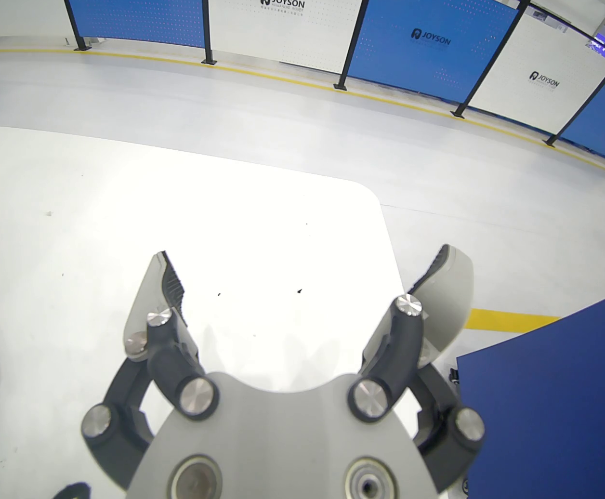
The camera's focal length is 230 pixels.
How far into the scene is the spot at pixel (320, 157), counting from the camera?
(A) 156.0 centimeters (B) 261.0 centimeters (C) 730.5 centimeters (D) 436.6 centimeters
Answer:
(A)
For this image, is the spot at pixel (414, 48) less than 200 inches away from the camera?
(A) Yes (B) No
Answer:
(A)
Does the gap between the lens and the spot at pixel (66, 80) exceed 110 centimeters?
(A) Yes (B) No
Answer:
(A)
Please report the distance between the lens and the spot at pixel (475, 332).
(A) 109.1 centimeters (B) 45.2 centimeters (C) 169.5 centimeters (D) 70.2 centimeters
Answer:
(A)
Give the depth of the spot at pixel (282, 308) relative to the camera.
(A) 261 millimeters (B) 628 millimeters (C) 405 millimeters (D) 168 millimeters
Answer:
(A)
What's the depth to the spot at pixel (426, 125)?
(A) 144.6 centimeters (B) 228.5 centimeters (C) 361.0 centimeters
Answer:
(B)
